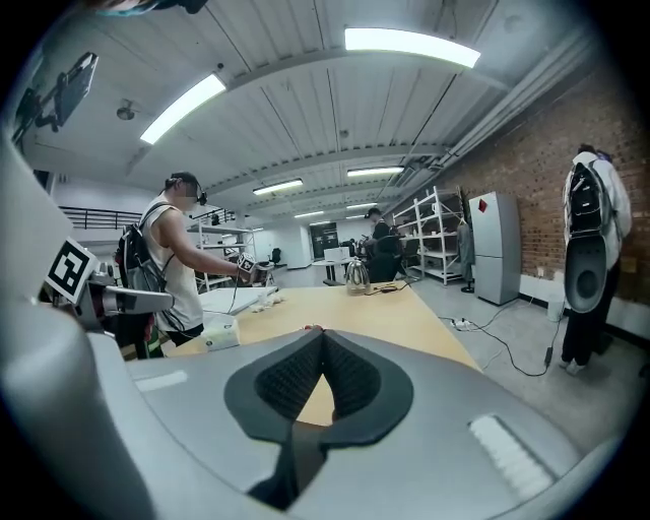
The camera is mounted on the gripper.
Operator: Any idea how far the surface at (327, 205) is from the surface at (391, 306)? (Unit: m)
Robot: 4.834
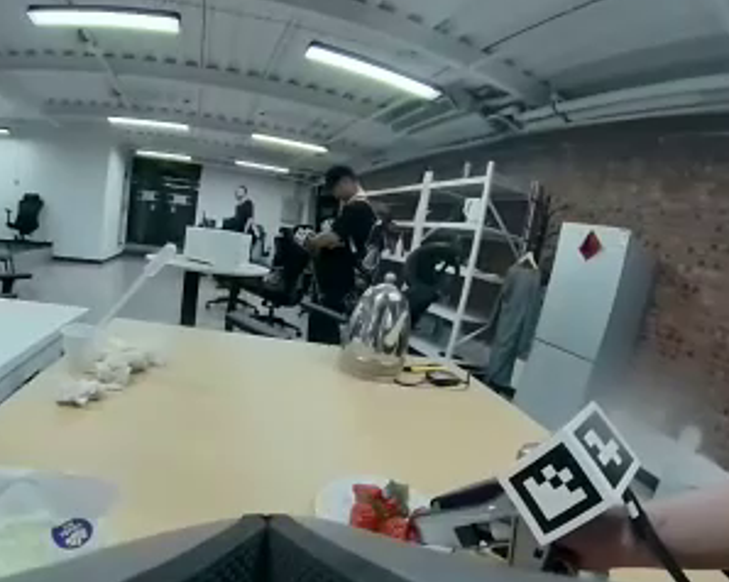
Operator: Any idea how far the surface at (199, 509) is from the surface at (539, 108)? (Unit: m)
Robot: 3.775
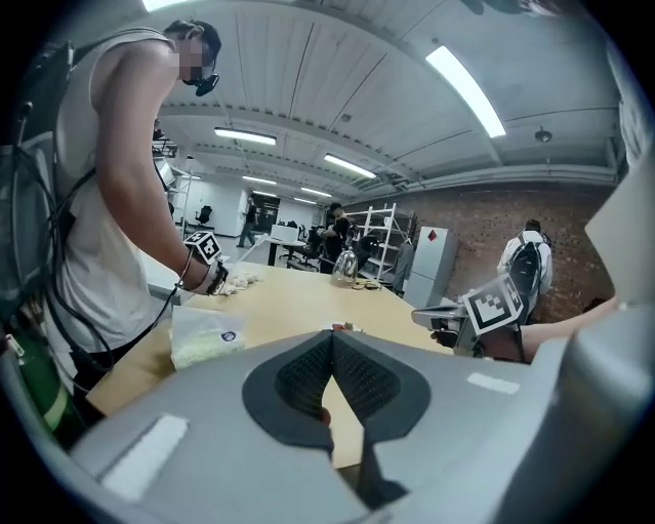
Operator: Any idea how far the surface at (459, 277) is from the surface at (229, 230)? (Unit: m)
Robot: 6.809
